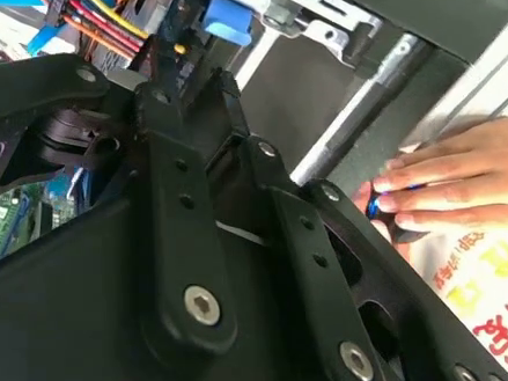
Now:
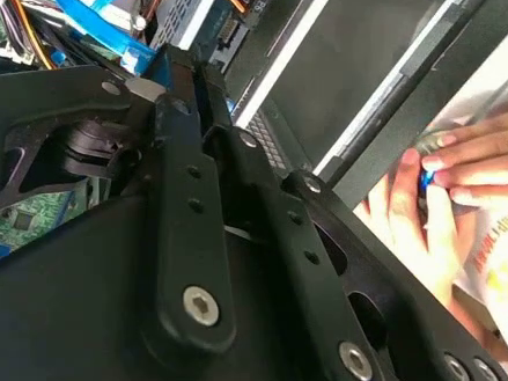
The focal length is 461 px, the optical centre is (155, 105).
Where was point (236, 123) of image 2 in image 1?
hidden
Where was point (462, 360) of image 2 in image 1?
on the gripper
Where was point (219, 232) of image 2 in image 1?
on the gripper
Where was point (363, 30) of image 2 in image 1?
[300, 85]
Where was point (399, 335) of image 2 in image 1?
on the gripper
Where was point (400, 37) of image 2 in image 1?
[330, 103]
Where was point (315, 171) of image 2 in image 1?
hidden
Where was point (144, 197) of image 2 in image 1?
on the gripper
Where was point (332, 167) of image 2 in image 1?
hidden
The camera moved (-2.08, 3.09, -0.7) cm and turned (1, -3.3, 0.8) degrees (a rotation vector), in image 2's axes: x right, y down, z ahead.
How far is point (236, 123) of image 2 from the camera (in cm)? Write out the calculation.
Same point in image 1: hidden, so can't triangulate
Estimated depth ≈ 20.4 cm
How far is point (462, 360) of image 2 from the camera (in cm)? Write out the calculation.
Same point in image 1: it moves with the camera, so can't triangulate
Estimated depth ≈ 7.9 cm
